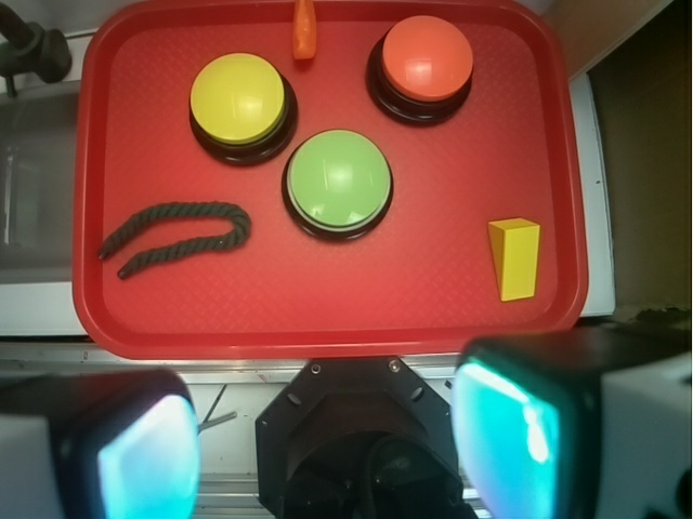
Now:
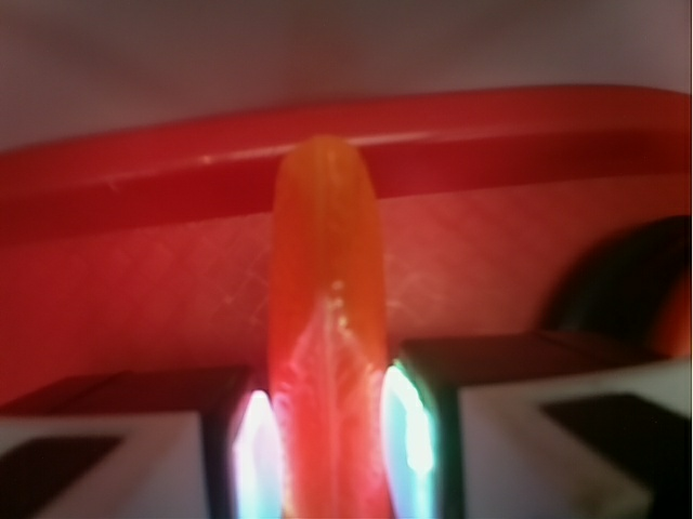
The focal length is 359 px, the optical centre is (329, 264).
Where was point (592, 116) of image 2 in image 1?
out of view
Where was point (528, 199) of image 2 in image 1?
[374, 24]
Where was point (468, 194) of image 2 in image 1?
[355, 21]
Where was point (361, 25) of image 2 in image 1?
out of view
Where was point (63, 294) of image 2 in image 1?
[233, 37]
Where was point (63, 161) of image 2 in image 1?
out of view
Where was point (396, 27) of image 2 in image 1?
out of view
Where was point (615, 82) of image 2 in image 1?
out of view
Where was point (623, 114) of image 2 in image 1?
out of view
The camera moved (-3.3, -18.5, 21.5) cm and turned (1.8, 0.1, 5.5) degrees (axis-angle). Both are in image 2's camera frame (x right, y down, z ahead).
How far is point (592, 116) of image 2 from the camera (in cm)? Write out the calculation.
In image 1: out of view, so can't triangulate
Estimated depth: about 7.9 cm
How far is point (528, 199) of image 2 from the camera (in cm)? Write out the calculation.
In image 1: (374, 24)
Lens distortion: too large to triangulate
Estimated depth: about 9.1 cm
